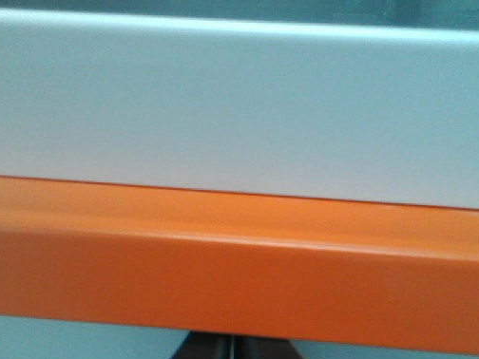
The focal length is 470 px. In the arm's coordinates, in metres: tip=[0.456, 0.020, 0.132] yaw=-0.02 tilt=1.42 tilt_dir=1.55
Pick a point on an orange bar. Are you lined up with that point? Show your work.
Orange bar: pixel (234, 275)
Where the gripper would land if lowered straight down: (236, 331)
Error right in the picture ≈ -0.002 m
Error up in the picture ≈ -0.017 m (measured parallel to the ground, though from here the point appears above the landing spot)
Picture right, in the arm's axes = (cos(yaw), sin(yaw)) = (cos(-0.02), sin(-0.02)) = (1.000, -0.020)
Picture up, in the arm's axes = (-sin(yaw), cos(yaw)) = (0.020, 1.000)
Move = error right × picture right + error up × picture up = -0.002 × (1.000, -0.020) + (-0.017) × (0.020, 1.000) = (-0.002, -0.017) m
New position = tip + move = (0.456, 0.020) + (-0.002, -0.017) = (0.454, 0.003) m
Length of the move = √((-0.002)² + (-0.017)²) = 0.017 m
Lined up (within 0.02 m)? 0.017 < 0.02, so yes
